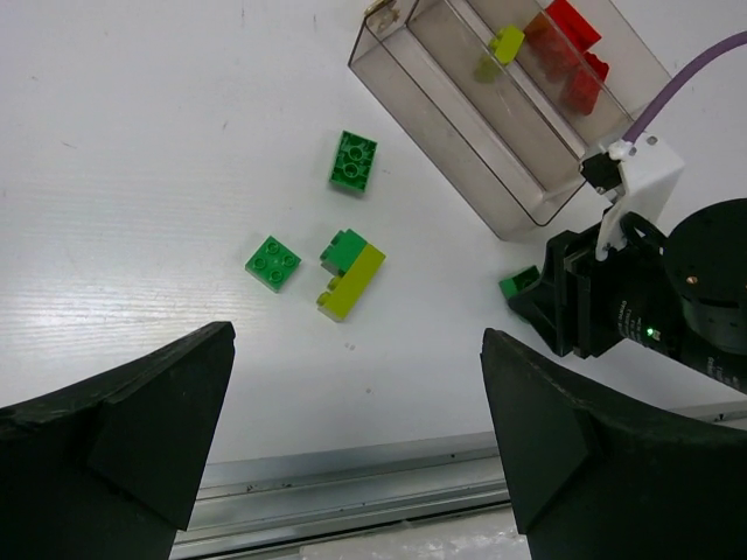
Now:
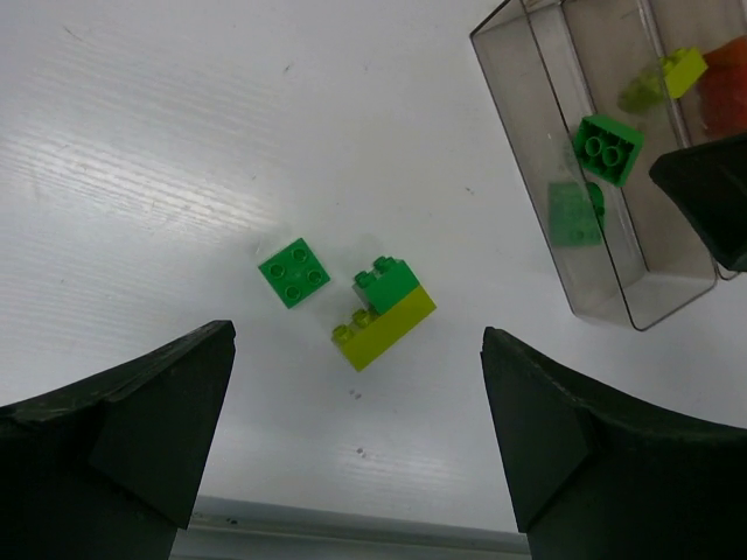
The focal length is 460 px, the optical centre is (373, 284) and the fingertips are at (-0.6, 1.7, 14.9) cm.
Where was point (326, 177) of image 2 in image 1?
[275, 191]
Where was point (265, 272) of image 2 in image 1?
[251, 268]
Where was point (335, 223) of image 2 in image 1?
[293, 221]
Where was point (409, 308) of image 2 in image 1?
[365, 261]
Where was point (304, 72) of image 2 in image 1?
[237, 125]
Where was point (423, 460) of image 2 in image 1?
[409, 382]
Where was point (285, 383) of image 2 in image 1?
[290, 352]
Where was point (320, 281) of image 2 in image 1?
[294, 261]
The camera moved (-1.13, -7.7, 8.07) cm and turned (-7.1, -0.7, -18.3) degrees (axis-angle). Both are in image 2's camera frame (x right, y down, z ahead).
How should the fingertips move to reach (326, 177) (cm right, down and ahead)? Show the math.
Match in image 1: (275, 191)
Lens distortion: small
Without the rotation = (275, 191) rotated by (7.1, 0.7, 18.3) degrees = (322, 104)
Shift in y = 104 − 177 = -73 px
Pixels from centre = 104 − 284 = -180 px
Depth = (focal length × move down − pixels from centre × move ahead) / shift = (460 × (-7.7) − (-180) × 8.07) / (-73) = (-3542 − (-1452.6)) / (-73) = -2089.4 / (-73) = 28.6 cm
Right of the camera = (x − centre x) × depth / focal length = (326 − 373) × 28.6 / 460 = -2.9 cm
Down from the camera = (y − centre y) × depth / focal length = (177 − 284) × 28.6 / 460 = -6.7 cm
Offset = (right, down, depth) − fingertips = (-2.9, -6.7, 28.6) − (-0.6, 1.7, 14.9) = (-2.3, -8.4, 13.7) cm
Would closing now pinch that exact spot? no
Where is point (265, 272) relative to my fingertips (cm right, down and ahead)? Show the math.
Match in image 1: (251, 268)
Lens distortion: small
Without the rotation = (251, 268) rotated by (7.1, 0.7, 18.3) degrees = (275, 174)
Shift in y = 174 − 272 = -98 px
Pixels from centre = 174 − 284 = -110 px
Depth = (focal length × move down − pixels from centre × move ahead) / shift = (460 × (-7.7) − (-110) × 8.07) / (-98) = (-3542 − (-887.7)) / (-98) = -2654.3 / (-98) = 27.1 cm
Right of the camera = (x − centre x) × depth / focal length = (265 − 373) × 27.1 / 460 = -6.4 cm
Down from the camera = (y − centre y) × depth / focal length = (272 − 284) × 27.1 / 460 = -0.7 cm
Offset = (right, down, depth) − fingertips = (-6.4, -0.7, 27.1) − (-0.6, 1.7, 14.9) = (-5.8, -2.4, 12.2) cm
Would closing now pinch that exact spot? no
